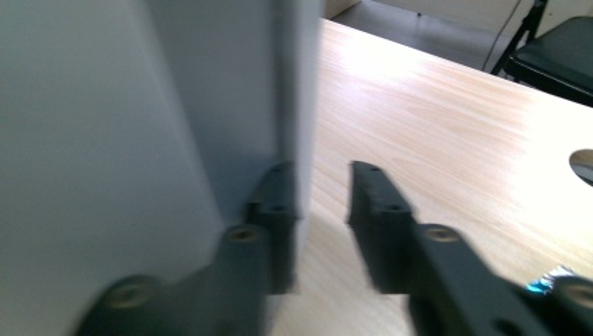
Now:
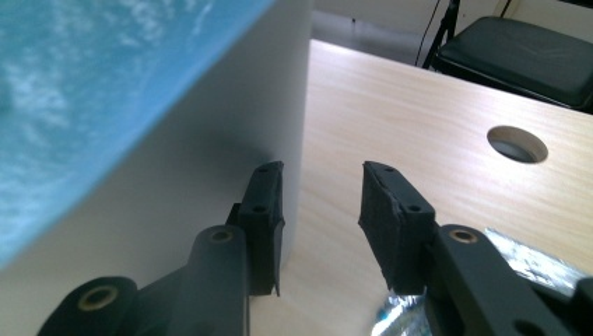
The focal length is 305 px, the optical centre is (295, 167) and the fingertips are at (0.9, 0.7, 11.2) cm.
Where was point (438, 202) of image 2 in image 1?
[501, 225]
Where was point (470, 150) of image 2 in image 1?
[543, 171]
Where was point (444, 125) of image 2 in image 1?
[514, 140]
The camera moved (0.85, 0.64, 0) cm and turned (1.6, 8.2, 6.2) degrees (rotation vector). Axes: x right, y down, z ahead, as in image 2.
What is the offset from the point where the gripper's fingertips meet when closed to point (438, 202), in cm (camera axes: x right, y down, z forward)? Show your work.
Same point in image 1: (501, 225)
Lens distortion: small, but there's too little parallax to triangulate reliably
Estimated depth ≈ 23.2 cm
Right of the camera = (x - centre x) · depth / focal length = (438 - 295) · 23.2 / 305 = 10.9 cm
Down from the camera = (y - centre y) · depth / focal length = (202 - 167) · 23.2 / 305 = 2.7 cm
Offset = (right, down, depth) - fingertips = (10.9, 2.7, 23.2) - (0.9, 0.7, 11.2) = (10.0, 2.0, 12.0) cm
Between the fingers? no
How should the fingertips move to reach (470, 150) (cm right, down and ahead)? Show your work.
Same point in image 1: (543, 171)
Lens distortion: small
Without the rotation = (543, 171) rotated by (-1.6, -8.2, -6.2) degrees = (477, 157)
Parallax in x = 477 - 470 = 7 px, too small to triangulate
Estimated depth ≈ 27.0 cm
Right of the camera = (x - centre x) · depth / focal length = (470 - 295) · 27.0 / 305 = 15.5 cm
Down from the camera = (y - centre y) · depth / focal length = (150 - 167) · 27.0 / 305 = -1.5 cm
Offset = (right, down, depth) - fingertips = (15.5, -1.5, 27.0) - (0.9, 0.7, 11.2) = (14.6, -2.2, 15.8) cm
Between the fingers? no
